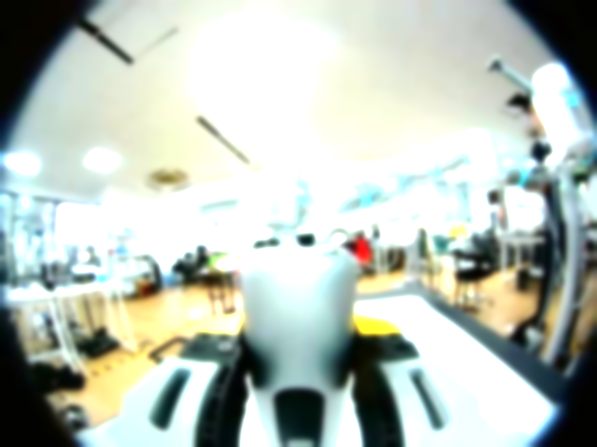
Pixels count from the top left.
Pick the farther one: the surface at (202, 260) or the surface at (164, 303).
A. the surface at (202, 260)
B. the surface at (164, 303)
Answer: A
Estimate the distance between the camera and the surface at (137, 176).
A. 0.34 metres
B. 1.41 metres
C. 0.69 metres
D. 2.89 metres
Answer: D
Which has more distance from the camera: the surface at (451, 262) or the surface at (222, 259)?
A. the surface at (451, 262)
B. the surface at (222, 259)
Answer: A
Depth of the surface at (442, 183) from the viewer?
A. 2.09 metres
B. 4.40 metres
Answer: B
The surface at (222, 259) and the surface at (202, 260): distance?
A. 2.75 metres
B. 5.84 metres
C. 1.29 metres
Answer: A
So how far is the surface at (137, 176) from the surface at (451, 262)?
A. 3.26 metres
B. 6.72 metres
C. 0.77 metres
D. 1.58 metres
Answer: B
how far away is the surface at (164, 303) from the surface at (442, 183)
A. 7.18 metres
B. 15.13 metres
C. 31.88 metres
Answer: A
